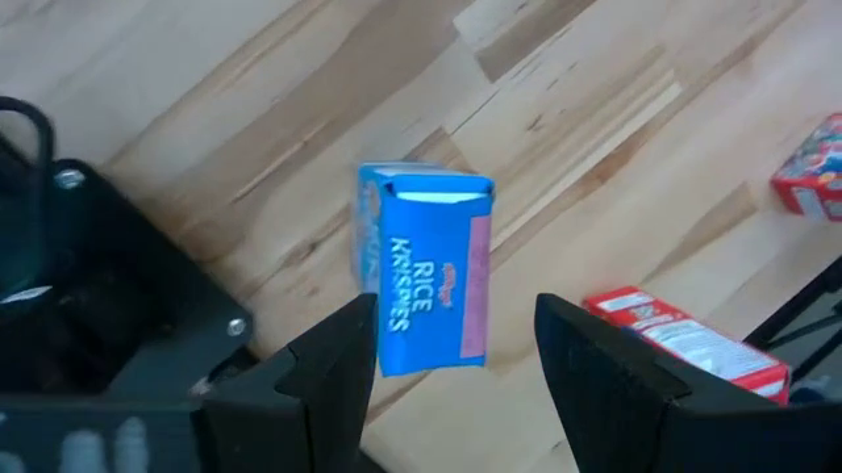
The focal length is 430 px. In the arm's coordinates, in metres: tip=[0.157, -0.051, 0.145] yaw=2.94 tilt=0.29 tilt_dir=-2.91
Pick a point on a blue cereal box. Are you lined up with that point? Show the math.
Blue cereal box: at (422, 238)
Spot straight below the gripper: (426, 274)
Error right in the picture ≈ -0.002 m
Error up in the picture ≈ 0.013 m
Picture right, in the arm's axes = (cos(yaw), sin(yaw)) = (cos(2.94), sin(2.94)) = (-0.980, 0.200)
Picture up, in the arm's axes = (-sin(yaw), cos(yaw)) = (-0.200, -0.980)
Move = error right · picture right + error up · picture up = -0.002 · (-0.980, 0.200) + 0.013 · (-0.200, -0.980) = (-0.001, -0.013) m
Goal = tip + move = (0.157, -0.051) + (-0.001, -0.013) = (0.156, -0.064) m
Length of the move = √((-0.001)² + (-0.013)²) = 0.013 m
Lined up (within 0.02 m)? 0.013 < 0.02, so yes
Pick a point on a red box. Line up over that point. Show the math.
Red box: at (734, 361)
Spot straight below the gripper: (426, 274)
Error right in the picture ≈ 0.175 m
Error up in the picture ≈ -0.070 m
Picture right, in the arm's axes = (cos(yaw), sin(yaw)) = (cos(2.94), sin(2.94)) = (-0.980, 0.200)
Picture up, in the arm's axes = (-sin(yaw), cos(yaw)) = (-0.200, -0.980)
Move = error right · picture right + error up · picture up = 0.175 · (-0.980, 0.200) + (-0.070) · (-0.200, -0.980) = (-0.157, 0.104) m
Goal = tip + move = (0.157, -0.051) + (-0.157, 0.104) = (0.000, 0.053) m
Length of the move = √((-0.157)² + 0.104²) = 0.188 m
Lined up to begin with (within 0.02 m)? 0.188 ≥ 0.02, so no
